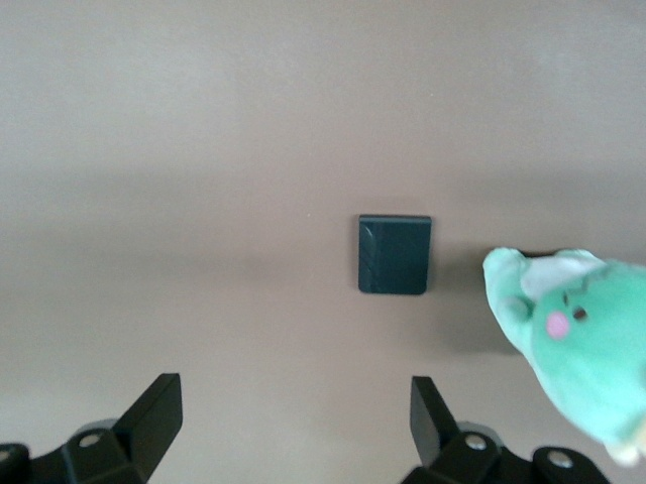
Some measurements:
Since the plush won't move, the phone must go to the right in the image to meet it.
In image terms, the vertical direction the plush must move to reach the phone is up.
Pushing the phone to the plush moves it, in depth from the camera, closer
